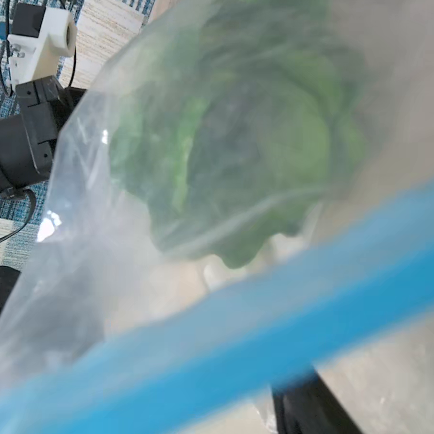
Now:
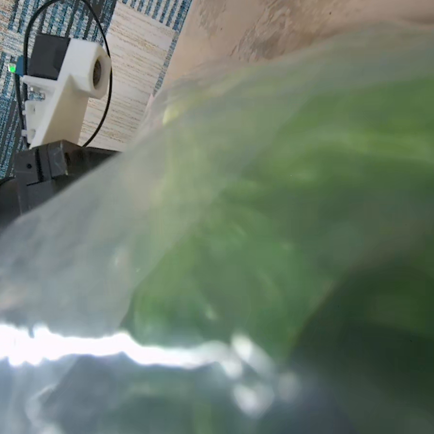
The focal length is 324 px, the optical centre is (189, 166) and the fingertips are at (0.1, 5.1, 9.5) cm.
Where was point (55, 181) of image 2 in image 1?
[51, 105]
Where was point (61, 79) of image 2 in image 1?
[41, 37]
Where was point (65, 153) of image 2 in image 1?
[55, 85]
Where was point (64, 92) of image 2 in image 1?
[44, 48]
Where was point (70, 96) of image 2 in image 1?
[49, 52]
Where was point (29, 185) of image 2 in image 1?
[30, 106]
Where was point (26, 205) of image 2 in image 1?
[29, 121]
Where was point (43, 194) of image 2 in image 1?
[42, 114]
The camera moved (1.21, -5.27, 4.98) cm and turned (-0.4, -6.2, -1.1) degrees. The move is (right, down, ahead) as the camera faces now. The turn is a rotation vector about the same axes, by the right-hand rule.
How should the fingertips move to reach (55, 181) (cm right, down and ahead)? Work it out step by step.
Match in image 1: (51, 105)
Lens distortion: small
With the camera's turn undone = (51, 105) rotated by (0.4, 6.2, 1.1) degrees = (92, 103)
Disparity in y = 103 - 181 = -78 px
Pixels from centre = 103 - 166 = -63 px
Depth = (focal length * move down - pixels from centre * move ahead) / disparity = (324 * (-5.27) - (-63) * 4.98) / (-78) = (-1707.48 - (-313.74)) / (-78) = -1393.74 / (-78) = 17.9 cm
Right of the camera = (x - centre x) * depth / focal length = (55 - 189) * 17.9 / 324 = -7.4 cm
Down from the camera = (y - centre y) * depth / focal length = (181 - 166) * 17.9 / 324 = 0.8 cm
From the fingertips = (right, down, depth) - fingertips = (-7.4, 0.8, 17.9) - (0.1, 5.1, 9.5) = (-7.5, -4.3, 8.4) cm
If I closed now, would that point be between the fingertips? no
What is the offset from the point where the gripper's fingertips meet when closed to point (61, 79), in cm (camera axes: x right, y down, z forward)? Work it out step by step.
Match in image 1: (41, 37)
Lens distortion: small, but non-square pixels can throw off triangulation
Estimated depth ≈ 21.8 cm
Right of the camera ≈ -8.6 cm
Down from the camera ≈ -5.5 cm
From the fingertips = (right, down, depth) - fingertips = (-8.6, -5.5, 21.8) - (0.1, 5.1, 9.5) = (-8.7, -10.6, 12.3) cm
If I closed now, would that point be between the fingertips? no
